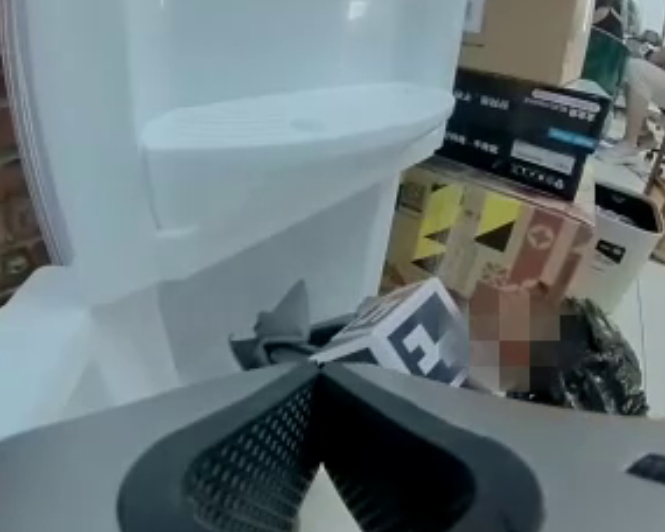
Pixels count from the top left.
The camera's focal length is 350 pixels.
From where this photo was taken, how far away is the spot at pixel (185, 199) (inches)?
4.5 inches
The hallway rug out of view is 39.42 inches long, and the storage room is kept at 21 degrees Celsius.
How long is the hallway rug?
39.42 inches
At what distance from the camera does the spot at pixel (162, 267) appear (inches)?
4.9 inches
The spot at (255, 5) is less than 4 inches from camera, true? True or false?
false
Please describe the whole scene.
A dark gripper is at the bottom of the view, in front of a large, smooth white object with a protruding ledge. To the right are stacked cardboard boxes, a black box with white print, a black plastic bag and a white bin-like container. Part of a person can be seen in the background at the upper right.
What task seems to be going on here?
The gripper seems to be facing a large white fixture with a ledge, but the exact task isn't clear.
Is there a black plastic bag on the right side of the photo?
Yes, there is a shiny black plastic bag on the right.
